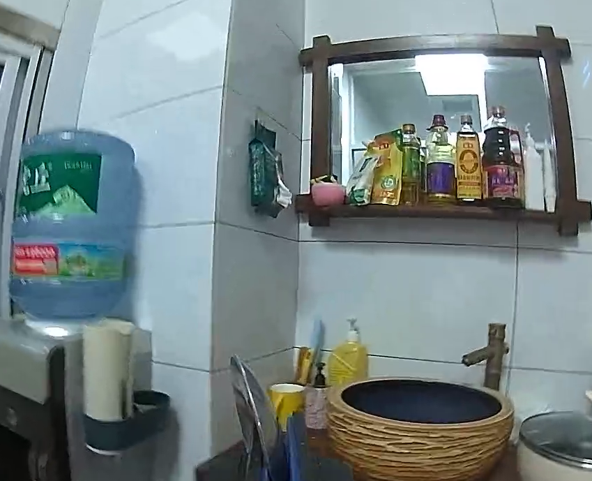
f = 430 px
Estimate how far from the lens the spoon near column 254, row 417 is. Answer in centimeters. 10.2 cm
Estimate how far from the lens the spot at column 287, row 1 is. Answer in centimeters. 116.6 cm
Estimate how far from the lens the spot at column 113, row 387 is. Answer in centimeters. 65.5 cm
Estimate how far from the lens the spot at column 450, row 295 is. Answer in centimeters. 102.7 cm
